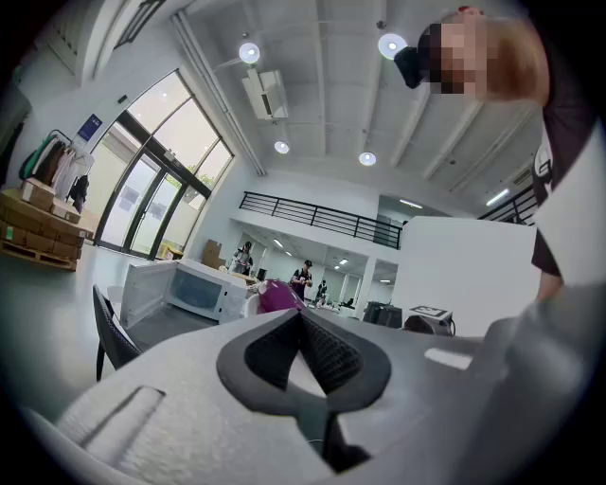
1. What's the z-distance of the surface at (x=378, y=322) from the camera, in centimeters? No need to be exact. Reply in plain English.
That's 264 centimeters.
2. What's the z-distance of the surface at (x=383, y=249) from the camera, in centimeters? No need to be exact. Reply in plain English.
That's 417 centimeters.
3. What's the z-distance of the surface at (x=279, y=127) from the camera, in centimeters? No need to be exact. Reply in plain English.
That's 428 centimeters.
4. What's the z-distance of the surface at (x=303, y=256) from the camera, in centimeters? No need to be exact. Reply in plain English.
That's 654 centimeters.
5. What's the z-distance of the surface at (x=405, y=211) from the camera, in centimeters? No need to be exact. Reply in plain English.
That's 488 centimeters.
